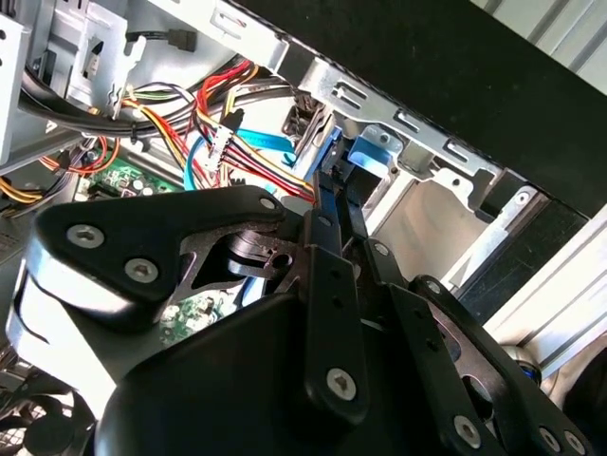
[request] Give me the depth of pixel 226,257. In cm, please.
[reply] 11.3 cm
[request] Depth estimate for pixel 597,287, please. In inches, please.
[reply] 14.1 in
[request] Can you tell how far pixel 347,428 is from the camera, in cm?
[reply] 6.2 cm
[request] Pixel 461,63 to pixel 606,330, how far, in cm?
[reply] 40.1 cm
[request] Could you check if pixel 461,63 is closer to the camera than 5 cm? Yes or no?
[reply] no
